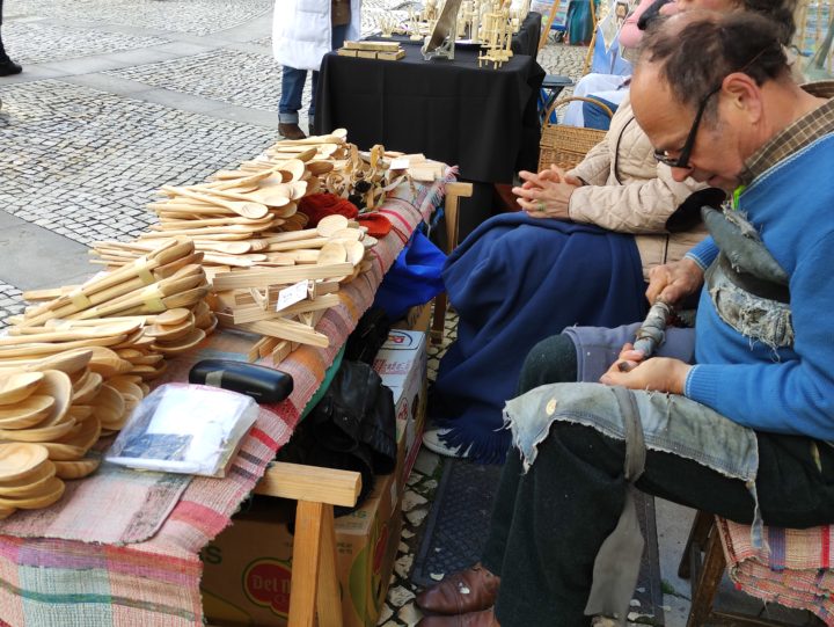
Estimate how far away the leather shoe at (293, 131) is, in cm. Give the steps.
Edges: (278, 132), (305, 134)
Real size across the line of sight ≈ 19.9 cm
Apparent size = √((305 − 278)² + (134 − 132)²) = 27 px
Focal length ≈ 600 px
Distance = focal length × real size ÷ apparent size = 600 × 19.9 ÷ 27 = 442.2 cm
